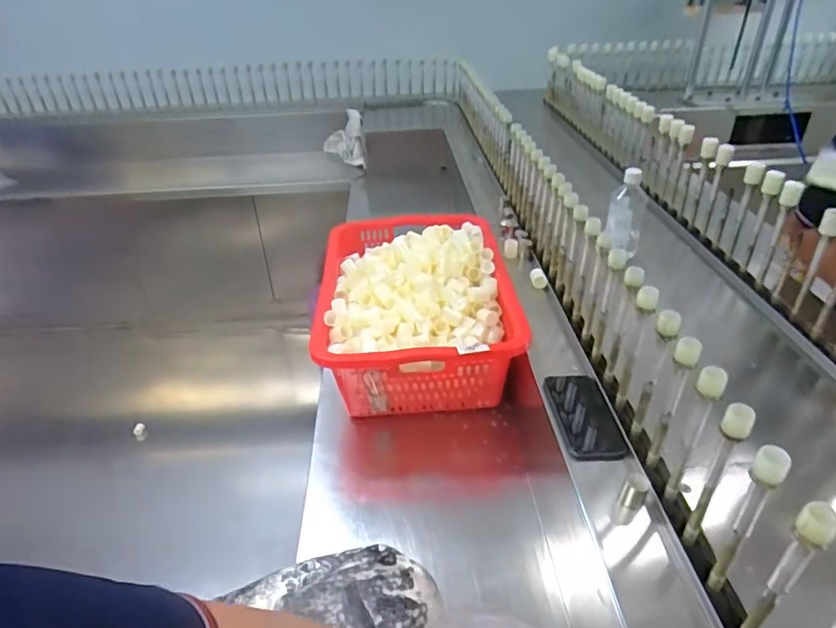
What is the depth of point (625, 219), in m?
1.029
